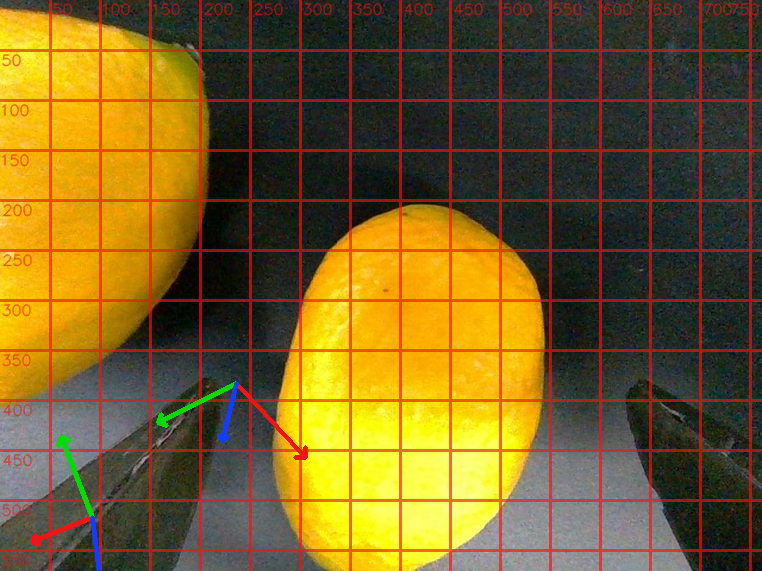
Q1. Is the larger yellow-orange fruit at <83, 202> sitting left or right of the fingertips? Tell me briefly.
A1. Left.

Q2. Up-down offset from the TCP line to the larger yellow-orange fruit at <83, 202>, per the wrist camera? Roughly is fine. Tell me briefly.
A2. Estimate: 4 cm up.

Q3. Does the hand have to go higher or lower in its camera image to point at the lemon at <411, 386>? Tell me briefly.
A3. Up from the camera's view.

